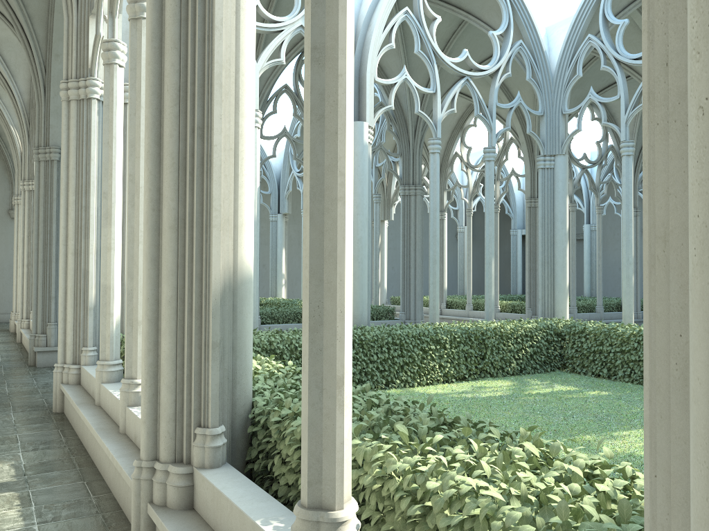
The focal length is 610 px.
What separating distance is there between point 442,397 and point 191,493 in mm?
5173

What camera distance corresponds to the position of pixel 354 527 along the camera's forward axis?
7.43 ft

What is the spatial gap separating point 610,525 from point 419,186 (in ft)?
47.1

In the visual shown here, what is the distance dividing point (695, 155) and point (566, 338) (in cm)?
1024

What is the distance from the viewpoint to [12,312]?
1845 centimetres

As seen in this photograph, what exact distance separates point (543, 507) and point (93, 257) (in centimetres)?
667

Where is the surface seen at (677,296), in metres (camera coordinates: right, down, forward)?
(0.54, 0.05, 1.03)

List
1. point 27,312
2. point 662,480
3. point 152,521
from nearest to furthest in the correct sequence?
point 662,480 < point 152,521 < point 27,312

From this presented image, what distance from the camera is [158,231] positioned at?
3588 mm

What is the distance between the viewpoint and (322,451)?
88.6 inches

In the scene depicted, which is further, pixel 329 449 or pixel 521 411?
pixel 521 411

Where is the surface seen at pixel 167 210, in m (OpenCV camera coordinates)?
(-1.08, -0.32, 3.54)

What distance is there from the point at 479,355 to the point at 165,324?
284 inches

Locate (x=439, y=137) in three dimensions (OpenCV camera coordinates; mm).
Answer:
(1452, -2199, 10511)

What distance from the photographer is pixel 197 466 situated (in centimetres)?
342

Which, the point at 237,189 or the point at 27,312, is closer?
the point at 237,189

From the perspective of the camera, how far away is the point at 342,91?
2265 millimetres

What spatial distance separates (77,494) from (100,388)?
5.42ft

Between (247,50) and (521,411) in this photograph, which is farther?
(521,411)

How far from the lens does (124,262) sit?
300 inches

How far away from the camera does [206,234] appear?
3.48m

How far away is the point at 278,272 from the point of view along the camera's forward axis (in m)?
23.0

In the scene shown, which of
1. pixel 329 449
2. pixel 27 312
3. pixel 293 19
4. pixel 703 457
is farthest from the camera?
pixel 27 312
